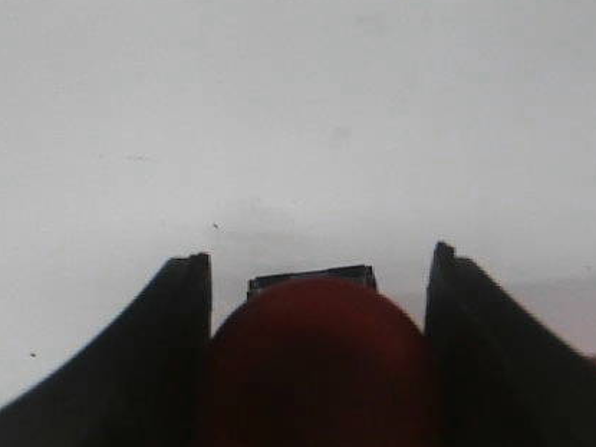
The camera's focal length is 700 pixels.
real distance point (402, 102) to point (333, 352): 8 inches
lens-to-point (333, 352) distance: 4 inches
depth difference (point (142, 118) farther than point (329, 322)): 7 inches
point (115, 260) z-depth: 11 inches
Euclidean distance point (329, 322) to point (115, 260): 7 inches
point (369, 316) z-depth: 4 inches
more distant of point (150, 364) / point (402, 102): Point (402, 102)
